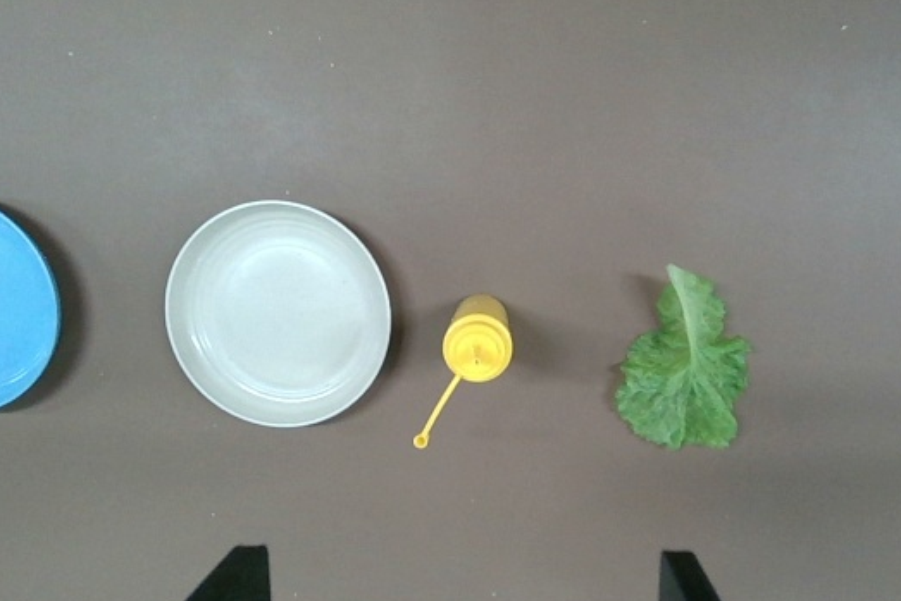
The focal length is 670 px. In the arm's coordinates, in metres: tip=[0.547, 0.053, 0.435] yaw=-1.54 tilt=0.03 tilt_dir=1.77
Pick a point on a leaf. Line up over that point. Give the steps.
Leaf: at (684, 381)
Where the gripper would land: (507, 359)
Offset right in the picture ≈ 0.150 m
Offset up in the picture ≈ -0.044 m
Picture right, in the arm's axes = (cos(yaw), sin(yaw)) = (cos(-1.54), sin(-1.54)) = (0.031, -1.000)
Picture up, in the arm's axes = (-sin(yaw), cos(yaw)) = (1.000, 0.031)
Move = offset right × picture right + offset up × picture up = 0.150 × (0.031, -1.000) + (-0.044) × (1.000, 0.031) = (-0.039, -0.151) m
Goal = tip + move = (0.547, 0.053) + (-0.039, -0.151) = (0.508, -0.098) m
Length of the move = √((-0.039)² + (-0.151)²) = 0.156 m
Already lined up (within 0.02 m)? 0.156 ≥ 0.02, so no
